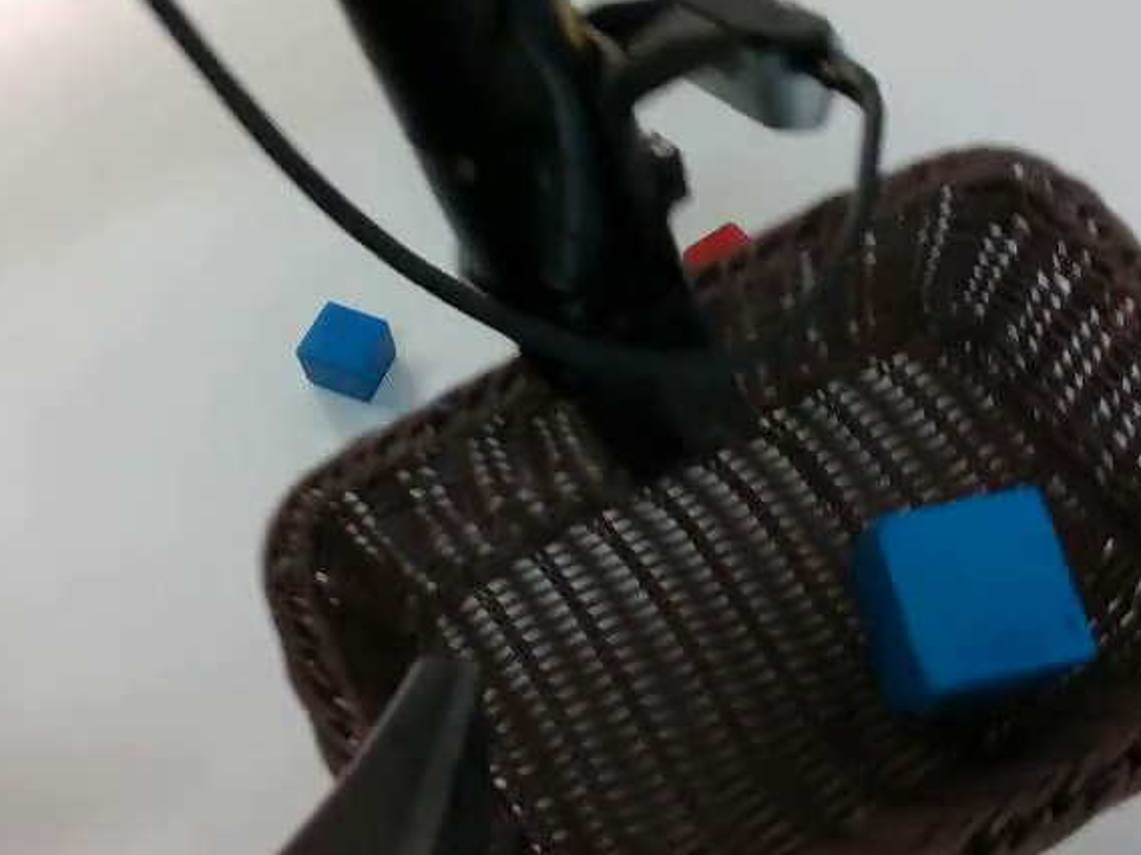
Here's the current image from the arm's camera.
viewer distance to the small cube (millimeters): 513
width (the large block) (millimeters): 73
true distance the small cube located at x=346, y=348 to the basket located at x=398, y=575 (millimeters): 112
